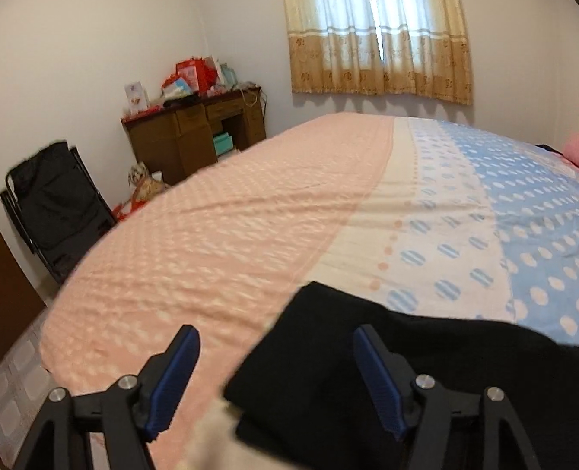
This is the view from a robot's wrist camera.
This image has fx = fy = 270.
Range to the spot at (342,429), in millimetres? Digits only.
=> 115
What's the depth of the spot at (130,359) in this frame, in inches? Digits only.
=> 6.5
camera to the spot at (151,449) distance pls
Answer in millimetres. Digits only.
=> 108
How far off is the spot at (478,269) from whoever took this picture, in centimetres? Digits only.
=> 23.9
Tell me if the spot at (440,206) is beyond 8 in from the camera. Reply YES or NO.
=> YES
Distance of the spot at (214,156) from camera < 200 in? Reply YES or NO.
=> YES
